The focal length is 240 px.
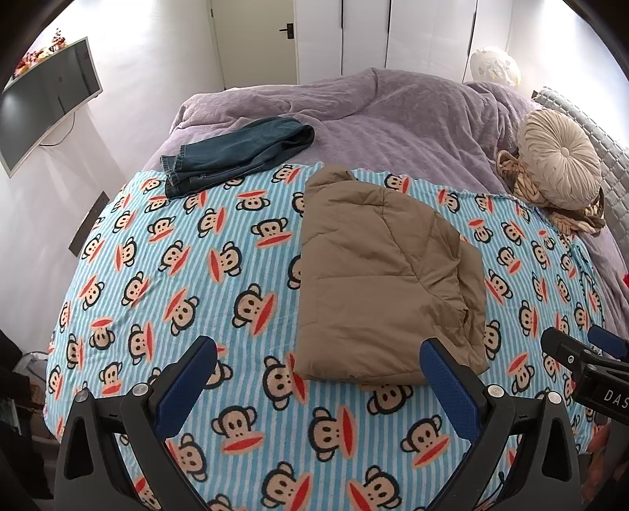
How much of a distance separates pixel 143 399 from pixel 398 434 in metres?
0.343

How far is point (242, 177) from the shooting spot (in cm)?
57.8

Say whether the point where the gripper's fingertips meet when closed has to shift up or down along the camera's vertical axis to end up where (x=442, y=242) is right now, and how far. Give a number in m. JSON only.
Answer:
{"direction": "up", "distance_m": 0.072}

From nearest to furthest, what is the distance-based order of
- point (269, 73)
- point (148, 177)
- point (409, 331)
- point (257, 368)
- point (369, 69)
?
point (409, 331) < point (257, 368) < point (148, 177) < point (369, 69) < point (269, 73)

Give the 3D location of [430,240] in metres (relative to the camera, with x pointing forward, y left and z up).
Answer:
(0.318, -0.164, 0.039)

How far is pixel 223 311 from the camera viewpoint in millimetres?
378

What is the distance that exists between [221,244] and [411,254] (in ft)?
1.139

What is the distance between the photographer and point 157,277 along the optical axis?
409 mm

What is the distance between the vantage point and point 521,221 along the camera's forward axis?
49.6 centimetres

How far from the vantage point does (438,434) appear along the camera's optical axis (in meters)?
0.267

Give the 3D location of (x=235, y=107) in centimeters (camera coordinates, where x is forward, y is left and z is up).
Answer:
(72.2, 30.2, 59.4)

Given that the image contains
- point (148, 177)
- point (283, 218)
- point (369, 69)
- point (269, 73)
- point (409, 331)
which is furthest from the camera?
point (269, 73)

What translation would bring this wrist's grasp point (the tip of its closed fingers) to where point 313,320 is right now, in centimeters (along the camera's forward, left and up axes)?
(15.9, 0.4, -2.9)

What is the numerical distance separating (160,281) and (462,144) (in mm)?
977

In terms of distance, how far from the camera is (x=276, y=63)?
173.8cm

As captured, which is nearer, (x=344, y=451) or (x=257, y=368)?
(x=344, y=451)

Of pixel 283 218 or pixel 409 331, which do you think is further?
pixel 283 218

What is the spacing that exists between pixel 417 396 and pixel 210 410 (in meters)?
0.313

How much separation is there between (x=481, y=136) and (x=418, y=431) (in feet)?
3.099

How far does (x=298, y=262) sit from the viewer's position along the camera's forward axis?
0.430 meters

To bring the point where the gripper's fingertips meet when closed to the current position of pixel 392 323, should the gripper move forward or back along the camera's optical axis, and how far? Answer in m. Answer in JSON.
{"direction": "forward", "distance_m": 0.134}

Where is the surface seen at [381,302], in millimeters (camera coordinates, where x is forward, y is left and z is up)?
(280, -77, -41)

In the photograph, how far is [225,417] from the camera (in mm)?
287

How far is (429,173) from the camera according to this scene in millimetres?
610

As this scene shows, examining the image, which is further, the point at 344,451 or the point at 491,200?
the point at 491,200

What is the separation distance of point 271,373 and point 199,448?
17.4 centimetres

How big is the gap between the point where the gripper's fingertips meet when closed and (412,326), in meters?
0.177
